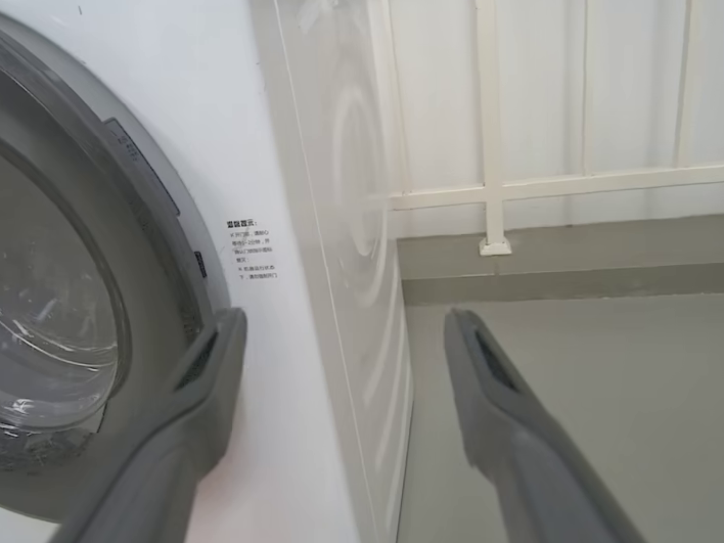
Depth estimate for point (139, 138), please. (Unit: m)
0.316 m
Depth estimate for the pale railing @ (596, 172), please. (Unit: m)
1.258 m
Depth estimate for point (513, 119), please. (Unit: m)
1.264 m
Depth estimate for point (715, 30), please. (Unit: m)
1.088 m
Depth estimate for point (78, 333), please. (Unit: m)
0.475 m
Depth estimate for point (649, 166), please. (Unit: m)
1.230 m
